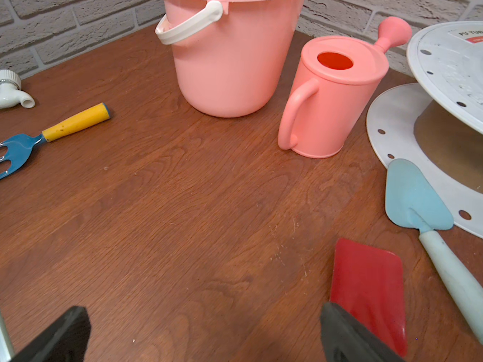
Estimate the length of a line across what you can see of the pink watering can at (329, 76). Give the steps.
Physical size: about 9.2 cm
Edges: (300, 58), (368, 100)
Apparent size = sqrt((368 - 300)^2 + (100 - 58)^2) = 80 px
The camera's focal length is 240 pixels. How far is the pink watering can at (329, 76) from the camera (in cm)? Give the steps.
Depth = focal length * physical size / apparent size = 240 * 9.2 / 80 = 27.6 cm
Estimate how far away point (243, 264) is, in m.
0.265
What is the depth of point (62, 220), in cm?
30.0
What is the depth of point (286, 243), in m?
0.278
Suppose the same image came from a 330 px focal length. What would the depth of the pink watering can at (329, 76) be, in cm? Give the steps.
Depth = focal length * physical size / apparent size = 330 * 9.2 / 80 = 37.9 cm
